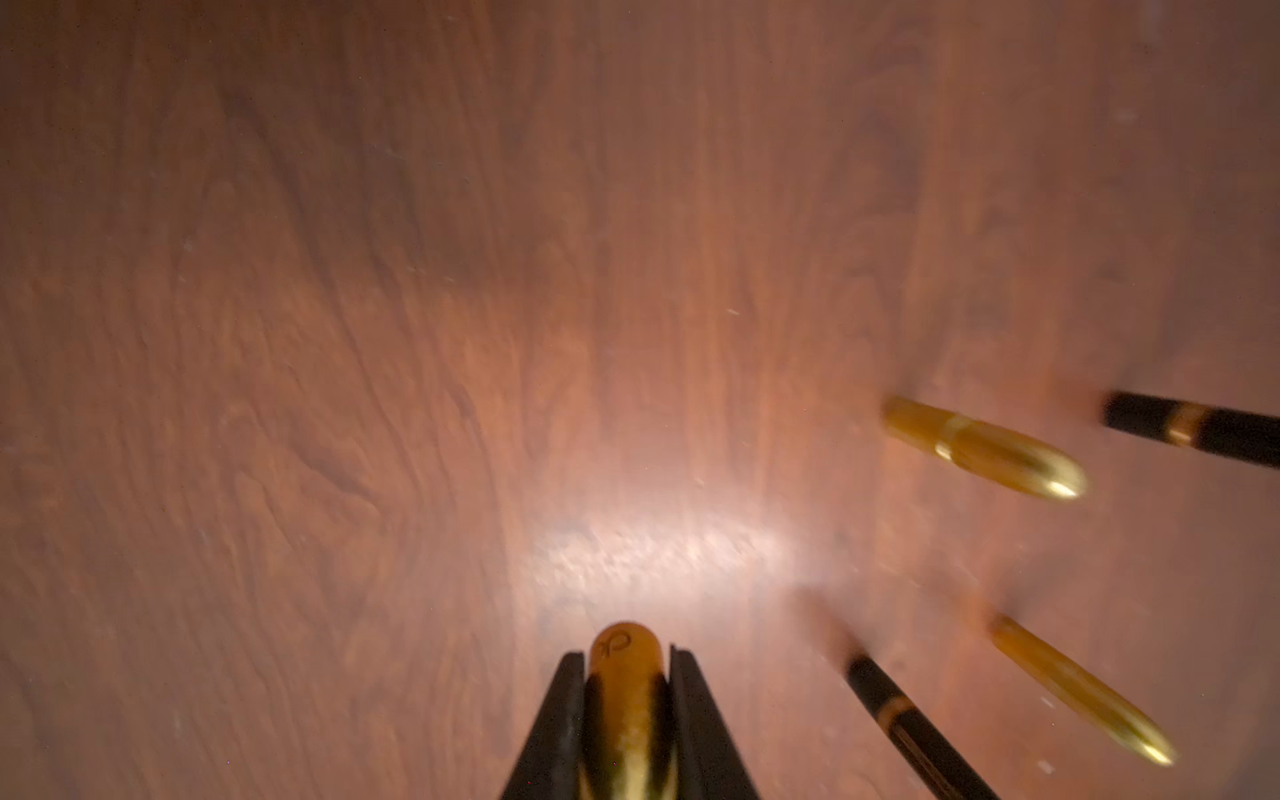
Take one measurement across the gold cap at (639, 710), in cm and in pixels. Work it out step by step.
Physical size ~ 1.5 cm
Endpoints: (583, 710), (674, 710)
Apparent size = 674 - 583 = 91 px
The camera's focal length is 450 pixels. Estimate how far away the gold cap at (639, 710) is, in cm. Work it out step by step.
Depth = focal length * physical size / apparent size = 450 * 1.5 / 91 = 7.4 cm
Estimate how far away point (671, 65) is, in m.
0.17
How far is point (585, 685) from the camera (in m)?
0.08
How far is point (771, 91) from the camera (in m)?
0.17
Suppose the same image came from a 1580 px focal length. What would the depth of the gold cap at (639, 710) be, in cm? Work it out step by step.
Depth = focal length * physical size / apparent size = 1580 * 1.5 / 91 = 26.0 cm
